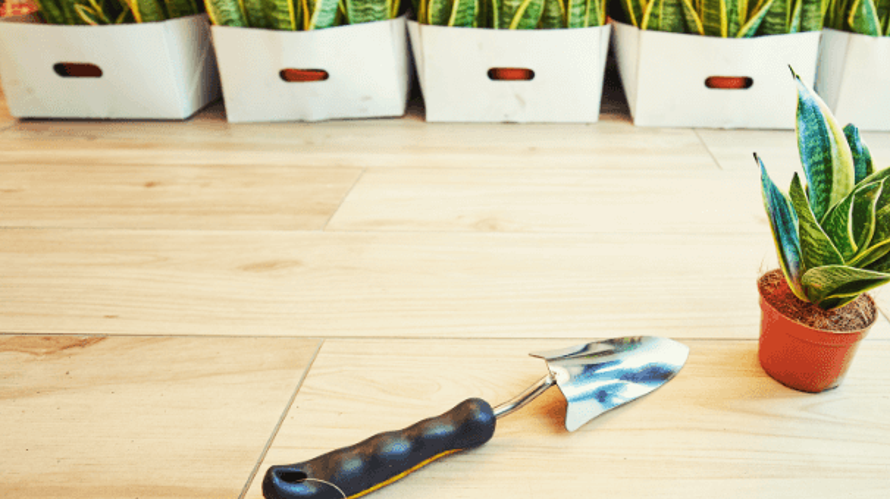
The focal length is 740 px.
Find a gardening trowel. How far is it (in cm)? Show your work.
Pixel: (476, 421)
Endpoints: (265, 498), (688, 348)
Size in pixels = sqrt((688 - 265)**2 + (498 - 348)**2) = 449 px
Physical size ~ 28.8 cm
Depth = focal length * physical size / size in pixels = 740 * 28.8 / 449 = 47.5 cm
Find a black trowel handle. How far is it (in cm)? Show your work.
Pixel: (376, 460)
Endpoints: (265, 498), (494, 416)
Size in pixels = sqrt((494 - 265)**2 + (498 - 416)**2) = 243 px
Physical size ~ 14.7 cm
Depth = focal length * physical size / size in pixels = 740 * 14.7 / 243 = 44.8 cm
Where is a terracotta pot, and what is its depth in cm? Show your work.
Pixel: (805, 351)
Endpoints: (760, 338), (849, 364)
Size in pixels = sqrt((849 - 760)**2 + (364 - 338)**2) = 93 px
Physical size ~ 6.8 cm
Depth = focal length * physical size / size in pixels = 740 * 6.8 / 93 = 54.1 cm
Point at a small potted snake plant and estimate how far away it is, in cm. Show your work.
Pixel: (843, 244)
Endpoints: (790, 385), (867, 147)
Size in pixels = sqrt((867 - 790)**2 + (385 - 147)**2) = 250 px
Physical size ~ 16.9 cm
Depth = focal length * physical size / size in pixels = 740 * 16.9 / 250 = 50.0 cm
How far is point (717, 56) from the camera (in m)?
1.043
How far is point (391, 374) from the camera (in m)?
0.556
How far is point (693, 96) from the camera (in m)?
1.086
